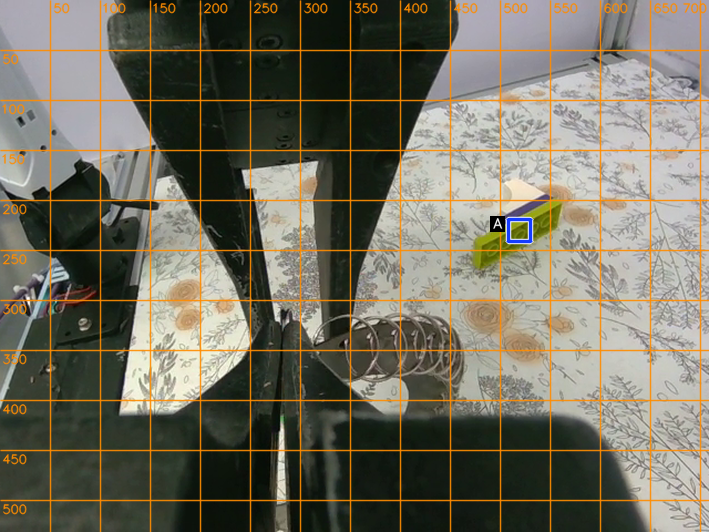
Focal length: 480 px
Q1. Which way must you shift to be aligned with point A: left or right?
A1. right

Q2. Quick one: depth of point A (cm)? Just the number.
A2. 45

